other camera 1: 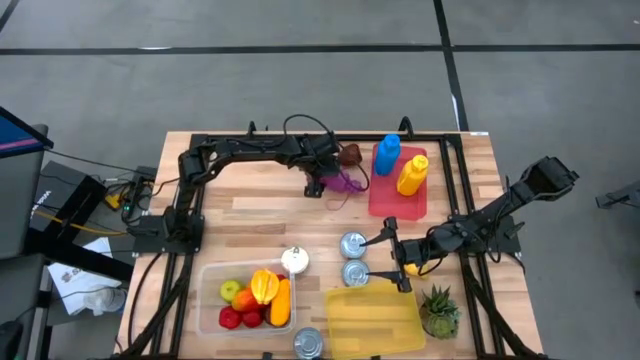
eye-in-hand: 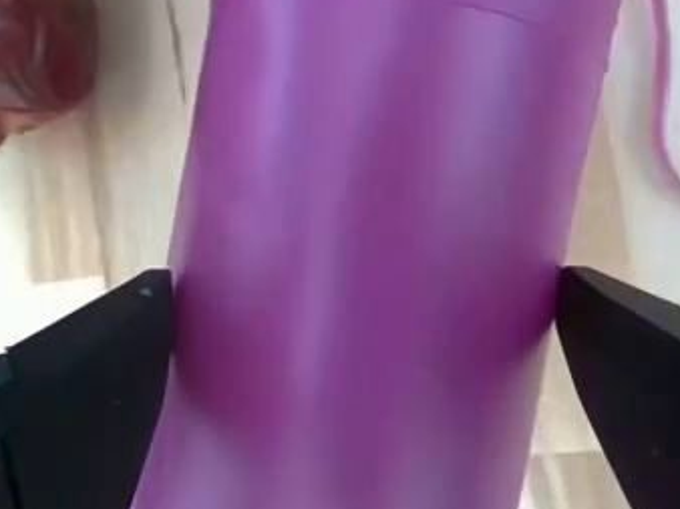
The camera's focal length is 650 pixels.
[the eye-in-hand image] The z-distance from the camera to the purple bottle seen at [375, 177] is 89 mm.
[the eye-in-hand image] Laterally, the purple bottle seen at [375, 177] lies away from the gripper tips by 2 mm to the left.
